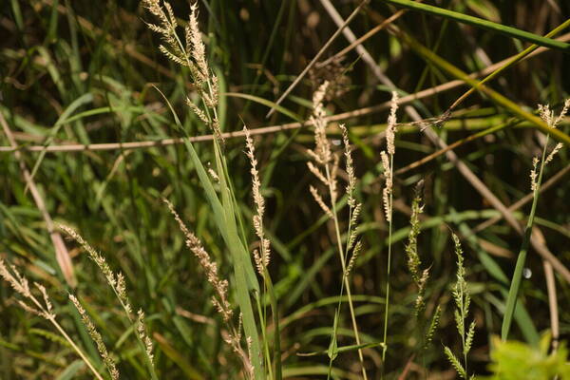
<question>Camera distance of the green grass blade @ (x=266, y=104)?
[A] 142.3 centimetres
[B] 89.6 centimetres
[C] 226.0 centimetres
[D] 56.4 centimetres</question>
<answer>B</answer>
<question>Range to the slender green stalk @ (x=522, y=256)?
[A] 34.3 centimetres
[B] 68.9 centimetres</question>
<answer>B</answer>
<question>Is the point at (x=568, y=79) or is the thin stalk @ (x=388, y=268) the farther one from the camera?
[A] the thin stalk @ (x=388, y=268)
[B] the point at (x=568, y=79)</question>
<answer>B</answer>
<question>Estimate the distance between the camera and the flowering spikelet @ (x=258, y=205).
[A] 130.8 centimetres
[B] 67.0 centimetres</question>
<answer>B</answer>
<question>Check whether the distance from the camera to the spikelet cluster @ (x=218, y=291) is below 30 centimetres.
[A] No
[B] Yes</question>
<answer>A</answer>
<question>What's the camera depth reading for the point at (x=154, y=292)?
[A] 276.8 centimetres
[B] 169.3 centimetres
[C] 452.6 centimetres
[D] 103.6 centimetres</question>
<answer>D</answer>
